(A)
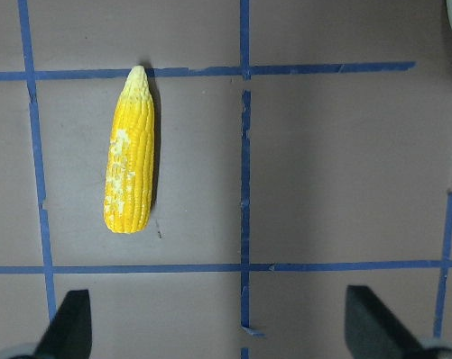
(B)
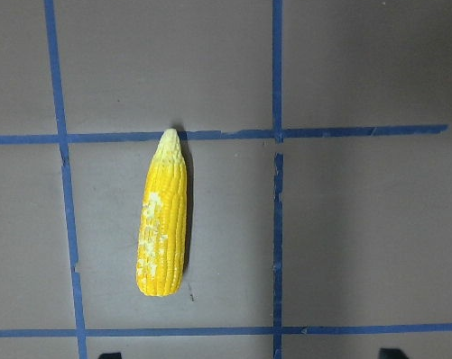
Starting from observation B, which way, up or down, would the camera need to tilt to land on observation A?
down
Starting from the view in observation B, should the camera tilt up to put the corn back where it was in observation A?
no
